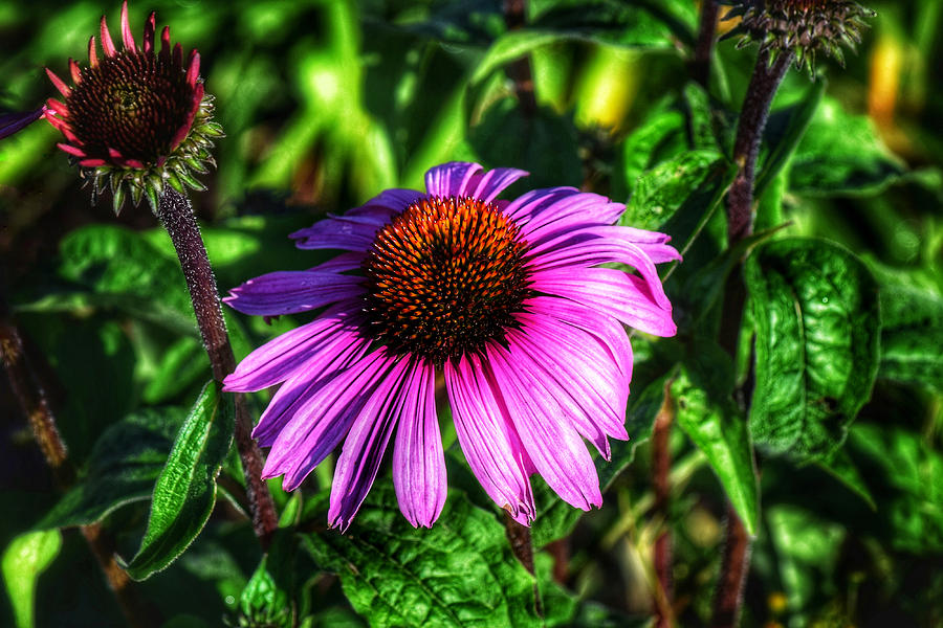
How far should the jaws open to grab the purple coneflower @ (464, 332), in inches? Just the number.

3.7

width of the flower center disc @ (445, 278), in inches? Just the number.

1.3

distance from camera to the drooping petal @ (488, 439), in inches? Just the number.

9.6

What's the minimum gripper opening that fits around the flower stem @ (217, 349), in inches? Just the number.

0.2

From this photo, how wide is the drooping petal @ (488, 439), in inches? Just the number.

0.4

